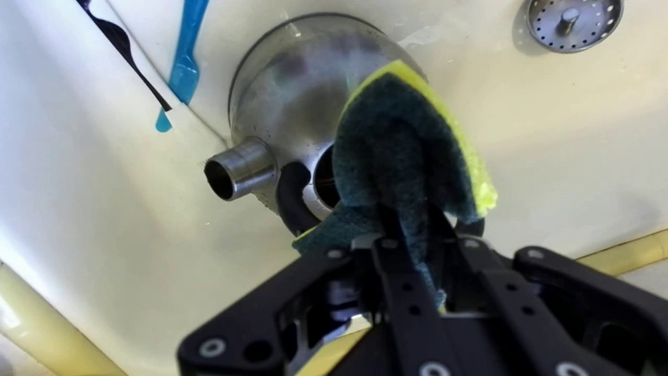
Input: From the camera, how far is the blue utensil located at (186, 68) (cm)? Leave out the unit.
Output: 34.0
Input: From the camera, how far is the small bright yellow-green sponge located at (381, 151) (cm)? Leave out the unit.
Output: 14.8
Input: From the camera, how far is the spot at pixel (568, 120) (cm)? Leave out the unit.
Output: 47.3
